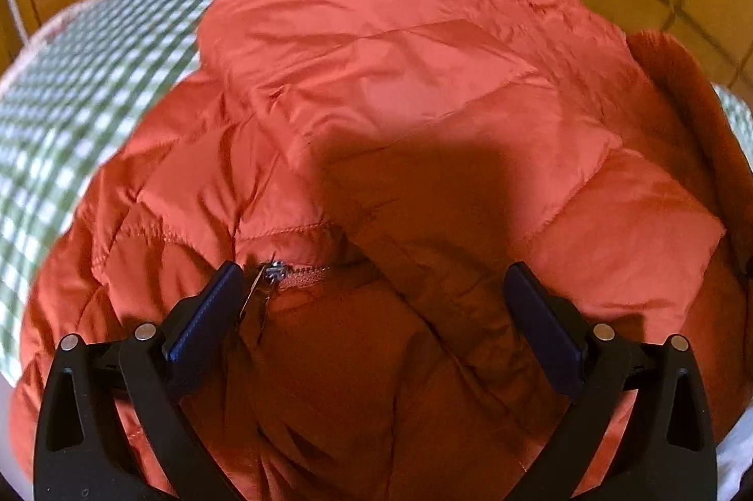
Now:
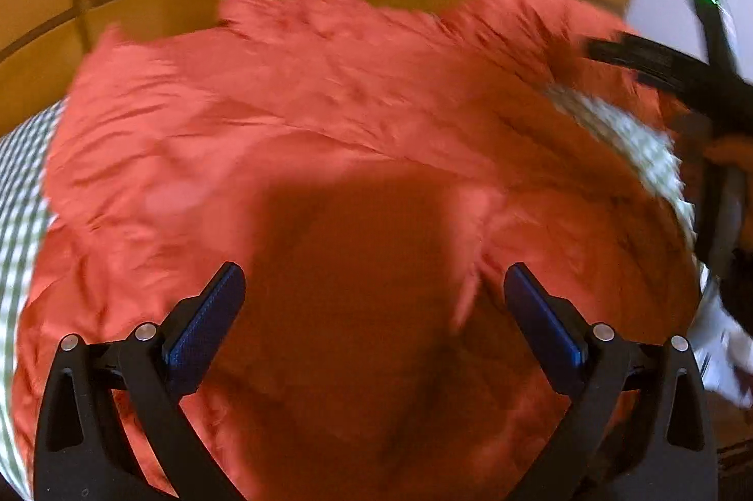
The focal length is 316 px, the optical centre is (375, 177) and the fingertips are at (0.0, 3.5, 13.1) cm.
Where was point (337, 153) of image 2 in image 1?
[597, 131]
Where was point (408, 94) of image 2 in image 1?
[618, 100]
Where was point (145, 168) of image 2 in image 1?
[369, 52]
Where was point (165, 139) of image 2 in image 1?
[397, 31]
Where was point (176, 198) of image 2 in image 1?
[410, 100]
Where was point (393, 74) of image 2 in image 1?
[603, 74]
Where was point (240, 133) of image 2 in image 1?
[491, 62]
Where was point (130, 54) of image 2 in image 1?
out of view
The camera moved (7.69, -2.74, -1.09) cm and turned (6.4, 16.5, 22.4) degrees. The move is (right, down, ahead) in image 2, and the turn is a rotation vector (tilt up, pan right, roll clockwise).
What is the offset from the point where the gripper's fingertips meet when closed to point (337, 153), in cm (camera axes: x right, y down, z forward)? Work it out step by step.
Match in image 1: (597, 131)
Lens distortion: too large to triangulate
Depth ≈ 17.1 cm
Right of the camera = (x - centre x) * depth / focal length = (337 - 375) * 17.1 / 316 = -2.1 cm
Down from the camera = (y - centre y) * depth / focal length = (153 - 177) * 17.1 / 316 = -1.3 cm
From the fingertips = (right, down, depth) - fingertips = (-2.1, -1.3, 17.1) - (0.0, 3.5, 13.1) = (-2.1, -4.8, 4.0) cm
Would the fingertips close on that exact spot? no
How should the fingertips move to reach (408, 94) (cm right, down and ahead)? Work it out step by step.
Match in image 1: (618, 100)
Lens distortion: too large to triangulate
Depth ≈ 26.8 cm
Right of the camera ≈ 2.9 cm
Down from the camera ≈ -7.3 cm
From the fingertips = (right, down, depth) - fingertips = (2.9, -7.3, 26.8) - (0.0, 3.5, 13.1) = (2.9, -10.8, 13.7) cm
Would the fingertips close on that exact spot? no
